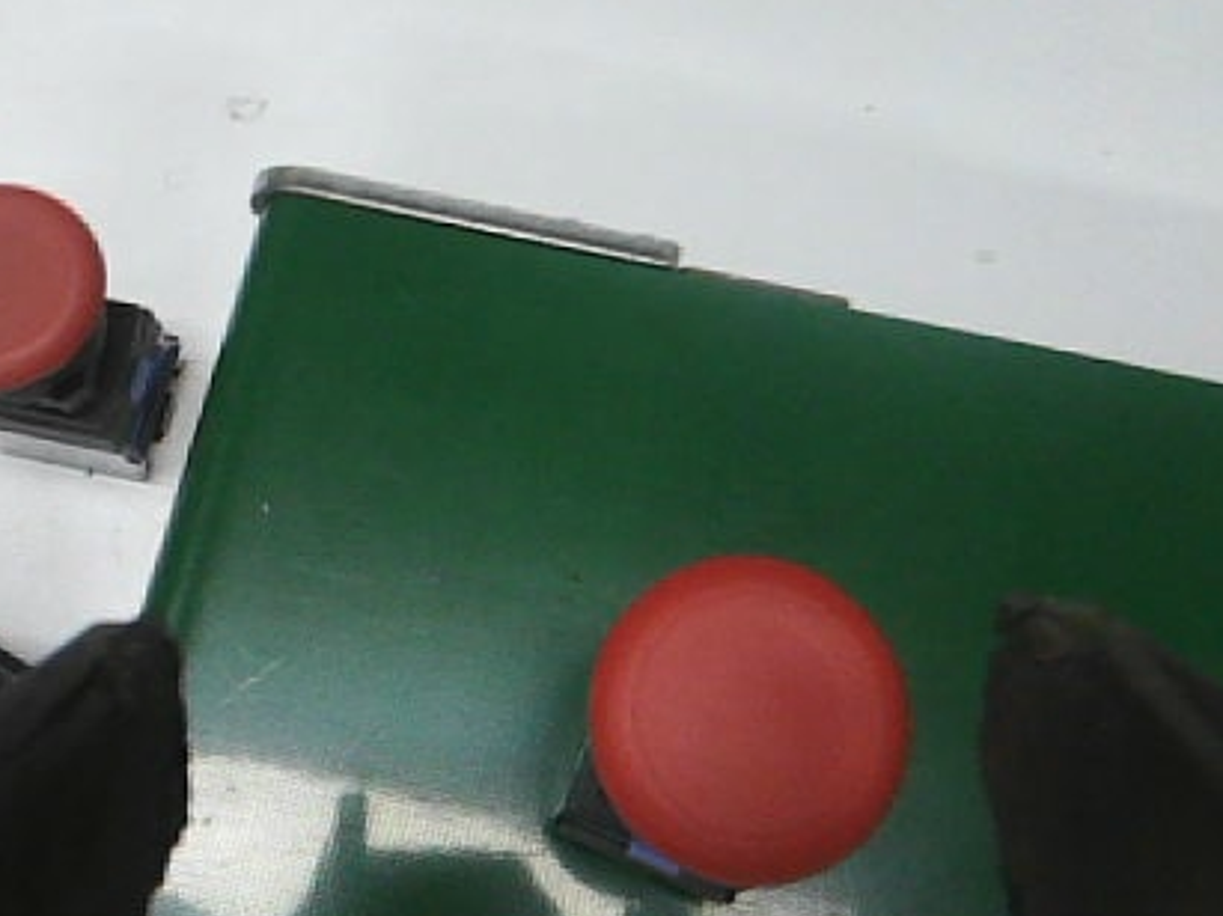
Q: What would you say the width of the red button at (751, 721) is?
A: 3.8 cm
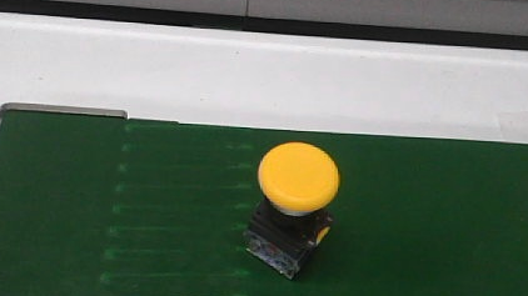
Q: What would you say the width of the yellow button at (298, 175) is?
A: 3.7 cm
